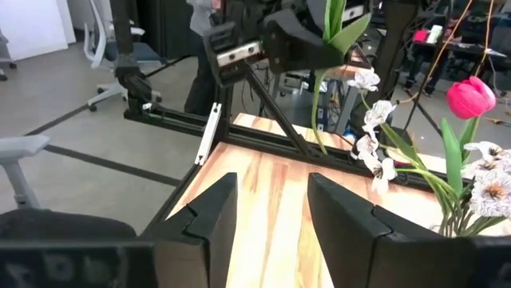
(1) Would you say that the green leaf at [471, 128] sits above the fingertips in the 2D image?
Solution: Yes.
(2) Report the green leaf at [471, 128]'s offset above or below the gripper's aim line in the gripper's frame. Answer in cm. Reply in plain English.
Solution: In gripper coordinates, the vertical correction needed to align with the green leaf at [471, 128] is 3.7 cm down.
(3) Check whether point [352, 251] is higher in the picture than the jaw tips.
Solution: No.
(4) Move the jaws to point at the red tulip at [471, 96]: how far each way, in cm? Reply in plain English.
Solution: To aim the arm at the red tulip at [471, 96], jog it 23.5 cm to the right and 0.1 cm up.
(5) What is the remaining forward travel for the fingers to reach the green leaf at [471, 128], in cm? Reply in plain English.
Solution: The approach-axis offset between the TCP and the green leaf at [471, 128] is 19.7 cm.
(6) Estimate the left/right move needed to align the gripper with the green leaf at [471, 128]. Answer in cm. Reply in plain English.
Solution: The left/right displacement of the green leaf at [471, 128] relative to the tool tip is 24.9 cm to the right.
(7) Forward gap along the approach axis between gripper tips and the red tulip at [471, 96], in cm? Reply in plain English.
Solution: Along the gripper's pointing direction, the red tulip at [471, 96] lies ahead of the fingertips by 19.4 cm.
